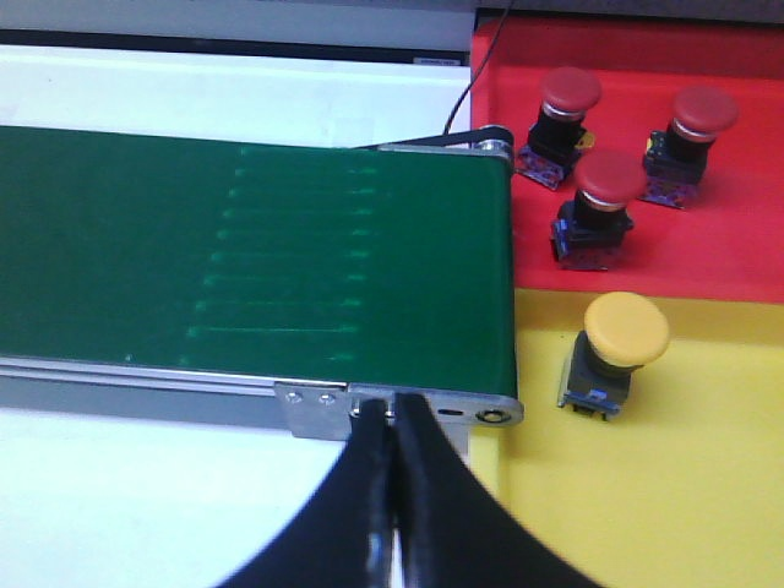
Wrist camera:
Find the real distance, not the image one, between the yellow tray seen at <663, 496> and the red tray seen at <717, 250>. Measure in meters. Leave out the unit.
0.17
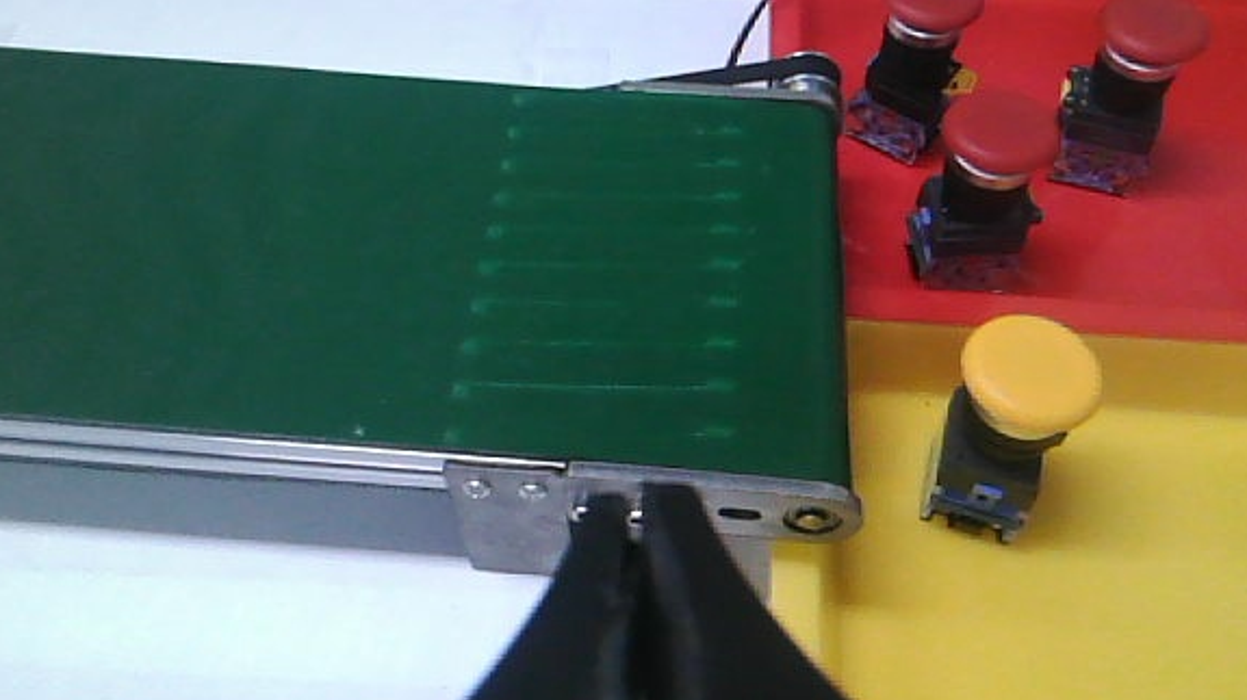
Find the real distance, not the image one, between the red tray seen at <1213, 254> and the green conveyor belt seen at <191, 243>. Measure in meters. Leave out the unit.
0.38
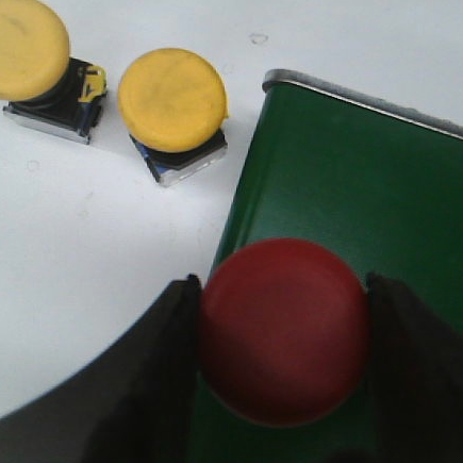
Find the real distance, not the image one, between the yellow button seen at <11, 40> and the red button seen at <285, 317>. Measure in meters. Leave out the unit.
0.14
